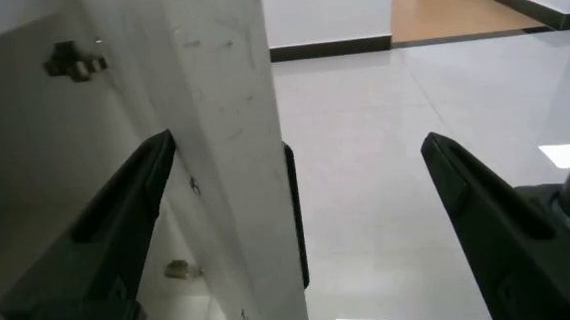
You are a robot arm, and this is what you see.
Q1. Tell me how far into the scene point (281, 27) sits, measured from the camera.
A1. That's 1516 mm.

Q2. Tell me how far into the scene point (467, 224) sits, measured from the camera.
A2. That's 100 mm.

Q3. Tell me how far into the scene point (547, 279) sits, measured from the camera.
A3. That's 70 mm.

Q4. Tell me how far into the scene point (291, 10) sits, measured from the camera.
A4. That's 1479 mm.

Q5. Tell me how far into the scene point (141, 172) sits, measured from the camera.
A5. That's 100 mm.

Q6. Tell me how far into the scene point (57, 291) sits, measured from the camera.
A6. That's 64 mm.

